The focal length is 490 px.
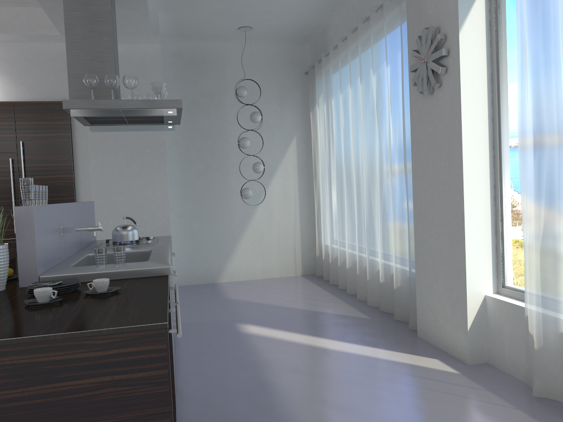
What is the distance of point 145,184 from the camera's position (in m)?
6.10

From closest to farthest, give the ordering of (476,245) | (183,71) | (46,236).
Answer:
(46,236) < (476,245) < (183,71)

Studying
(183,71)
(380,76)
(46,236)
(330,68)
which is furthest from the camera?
(183,71)

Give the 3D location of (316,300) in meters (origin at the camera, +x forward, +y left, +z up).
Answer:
(5.76, -0.42, -1.06)

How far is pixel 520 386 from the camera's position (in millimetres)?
3117

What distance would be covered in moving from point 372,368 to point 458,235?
3.79 ft

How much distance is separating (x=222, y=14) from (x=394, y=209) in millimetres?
3260

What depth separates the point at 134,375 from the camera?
1788 millimetres

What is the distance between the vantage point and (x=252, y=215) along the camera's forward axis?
7.28 m

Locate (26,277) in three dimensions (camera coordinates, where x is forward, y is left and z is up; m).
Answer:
(2.70, 1.41, -0.37)

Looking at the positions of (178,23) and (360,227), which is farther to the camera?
(178,23)

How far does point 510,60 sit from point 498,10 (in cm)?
38

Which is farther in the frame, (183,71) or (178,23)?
(183,71)

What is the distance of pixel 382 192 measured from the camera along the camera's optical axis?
4930 millimetres

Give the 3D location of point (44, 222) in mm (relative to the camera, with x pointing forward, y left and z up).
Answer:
(2910, 1413, -71)

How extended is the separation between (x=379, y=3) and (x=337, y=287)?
3494 mm

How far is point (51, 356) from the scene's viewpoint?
67.9 inches

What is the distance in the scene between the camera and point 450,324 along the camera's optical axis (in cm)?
373

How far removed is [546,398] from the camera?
2930 mm

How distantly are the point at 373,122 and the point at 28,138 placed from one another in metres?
3.98

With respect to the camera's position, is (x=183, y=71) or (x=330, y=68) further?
(x=183, y=71)

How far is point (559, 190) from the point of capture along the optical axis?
274cm

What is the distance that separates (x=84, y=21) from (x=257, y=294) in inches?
146
